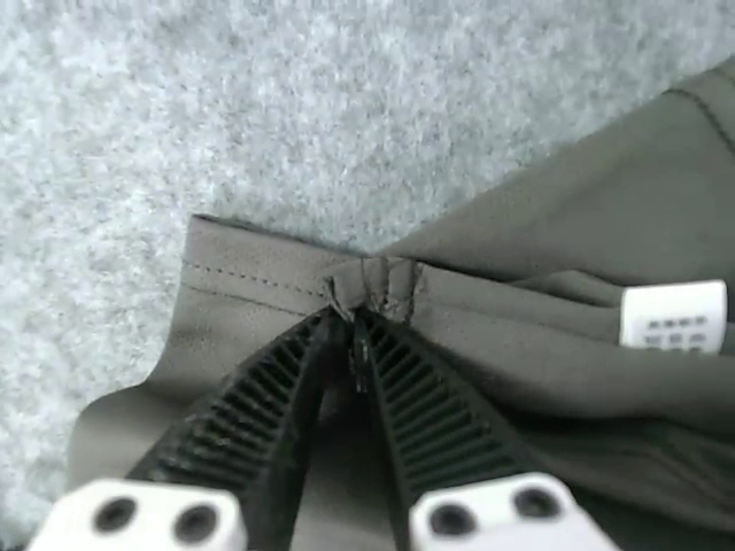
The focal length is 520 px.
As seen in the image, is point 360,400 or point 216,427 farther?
point 360,400

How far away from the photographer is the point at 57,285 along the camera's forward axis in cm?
13.6

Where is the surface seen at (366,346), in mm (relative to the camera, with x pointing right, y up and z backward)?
(1, -17, -116)

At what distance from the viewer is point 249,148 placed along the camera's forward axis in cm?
12.2

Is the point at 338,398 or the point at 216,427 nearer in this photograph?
the point at 216,427

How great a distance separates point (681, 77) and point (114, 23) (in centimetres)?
12.6

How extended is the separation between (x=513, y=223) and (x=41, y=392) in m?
0.132

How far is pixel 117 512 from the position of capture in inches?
2.96

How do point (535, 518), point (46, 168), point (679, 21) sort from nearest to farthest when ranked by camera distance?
1. point (535, 518)
2. point (679, 21)
3. point (46, 168)

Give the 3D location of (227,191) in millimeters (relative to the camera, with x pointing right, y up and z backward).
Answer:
(-32, 18, -125)

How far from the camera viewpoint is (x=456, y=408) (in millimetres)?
98

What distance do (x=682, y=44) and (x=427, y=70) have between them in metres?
0.053

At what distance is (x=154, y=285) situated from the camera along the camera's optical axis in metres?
0.133

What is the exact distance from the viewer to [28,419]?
146mm

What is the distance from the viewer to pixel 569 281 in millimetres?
119

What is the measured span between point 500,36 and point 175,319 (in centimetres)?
10.1

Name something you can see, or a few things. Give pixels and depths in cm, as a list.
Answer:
- white label (673, 313): 11.5 cm
- olive shirt (551, 230): 11.8 cm

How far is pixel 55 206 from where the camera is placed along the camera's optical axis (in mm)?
131
